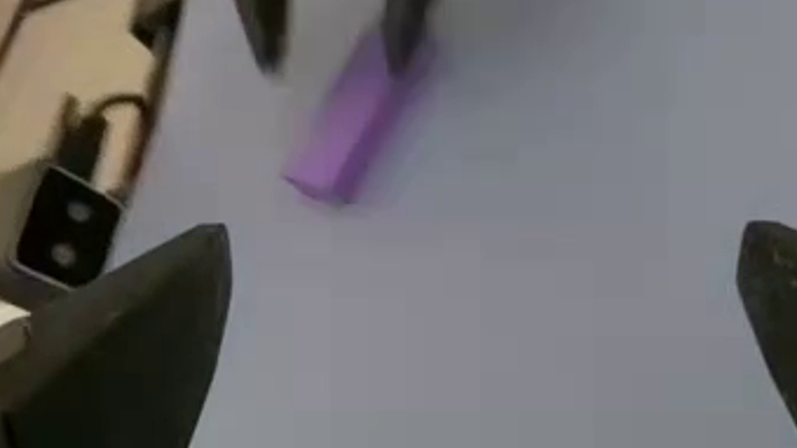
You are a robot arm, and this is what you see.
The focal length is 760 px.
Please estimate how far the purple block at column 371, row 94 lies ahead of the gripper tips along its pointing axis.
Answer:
163 millimeters
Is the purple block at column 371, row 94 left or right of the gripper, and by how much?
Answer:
Left by 23 millimeters
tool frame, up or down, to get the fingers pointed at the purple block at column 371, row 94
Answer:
Down
